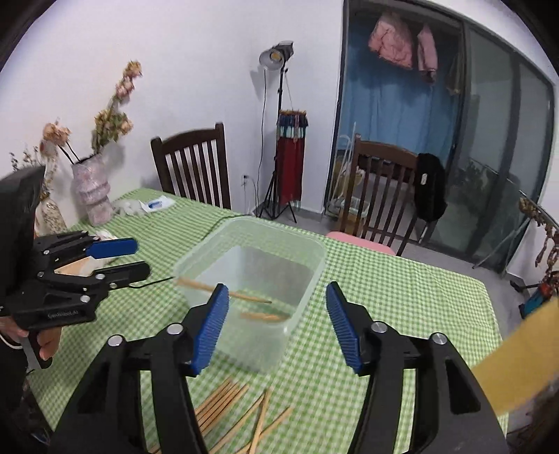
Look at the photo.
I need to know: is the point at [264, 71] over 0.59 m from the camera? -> Yep
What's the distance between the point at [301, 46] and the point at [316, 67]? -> 0.22 m
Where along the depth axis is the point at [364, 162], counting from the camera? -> 2.66 m
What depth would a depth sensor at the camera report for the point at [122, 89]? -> 0.43 m
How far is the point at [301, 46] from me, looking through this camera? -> 1.23 m
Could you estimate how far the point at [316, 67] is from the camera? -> 1.32 m
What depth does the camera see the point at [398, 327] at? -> 0.34 m
